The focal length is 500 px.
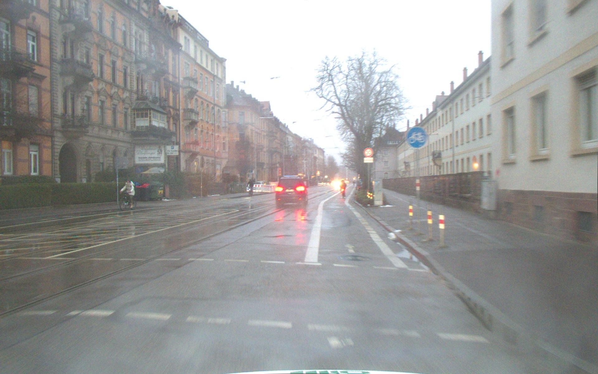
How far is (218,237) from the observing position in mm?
13937

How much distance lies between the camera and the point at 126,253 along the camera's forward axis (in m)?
11.2

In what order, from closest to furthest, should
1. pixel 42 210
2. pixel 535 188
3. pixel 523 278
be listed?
pixel 523 278, pixel 535 188, pixel 42 210

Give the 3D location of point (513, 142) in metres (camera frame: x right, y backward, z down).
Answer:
(6.82, -16.38, -1.27)

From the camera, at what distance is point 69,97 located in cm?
3727

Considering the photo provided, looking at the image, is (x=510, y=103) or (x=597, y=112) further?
(x=510, y=103)

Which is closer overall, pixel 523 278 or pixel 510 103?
pixel 523 278

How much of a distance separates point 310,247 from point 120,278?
4.85m

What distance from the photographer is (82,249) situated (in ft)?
38.8

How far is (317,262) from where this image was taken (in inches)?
387

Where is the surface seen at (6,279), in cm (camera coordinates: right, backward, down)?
(-489, -826, 150)

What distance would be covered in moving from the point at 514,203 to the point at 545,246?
5.90 m

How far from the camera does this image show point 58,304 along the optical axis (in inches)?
255

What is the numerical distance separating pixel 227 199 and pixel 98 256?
191ft

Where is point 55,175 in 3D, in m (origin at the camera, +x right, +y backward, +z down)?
(-17.43, -35.36, -0.54)

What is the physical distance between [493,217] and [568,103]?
20.7 ft

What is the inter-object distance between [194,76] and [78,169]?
26.7m

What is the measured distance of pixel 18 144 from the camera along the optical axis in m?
31.8

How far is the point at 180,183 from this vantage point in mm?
42785

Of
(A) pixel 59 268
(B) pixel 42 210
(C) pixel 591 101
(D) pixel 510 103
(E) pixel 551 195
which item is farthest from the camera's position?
(B) pixel 42 210

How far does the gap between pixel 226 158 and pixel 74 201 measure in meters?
51.2

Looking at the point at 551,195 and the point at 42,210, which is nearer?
the point at 551,195

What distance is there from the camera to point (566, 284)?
23.7 ft
